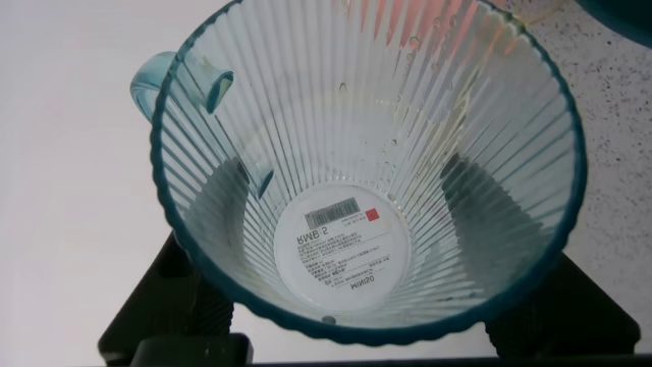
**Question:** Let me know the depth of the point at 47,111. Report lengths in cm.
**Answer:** In camera coordinates, the point at 47,111 has a depth of 31.2 cm.

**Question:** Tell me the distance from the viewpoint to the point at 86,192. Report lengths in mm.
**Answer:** The point at 86,192 lies at roughly 315 mm from the camera.

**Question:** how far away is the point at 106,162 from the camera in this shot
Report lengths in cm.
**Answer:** In this image, the depth of the point at 106,162 is roughly 31.5 cm.

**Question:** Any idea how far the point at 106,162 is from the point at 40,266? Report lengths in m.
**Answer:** The straight-line distance between the point at 106,162 and the point at 40,266 is 0.119 m.

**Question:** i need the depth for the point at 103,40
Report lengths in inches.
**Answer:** In this image, the depth of the point at 103,40 is roughly 12.2 in.

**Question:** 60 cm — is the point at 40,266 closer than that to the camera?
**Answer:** yes

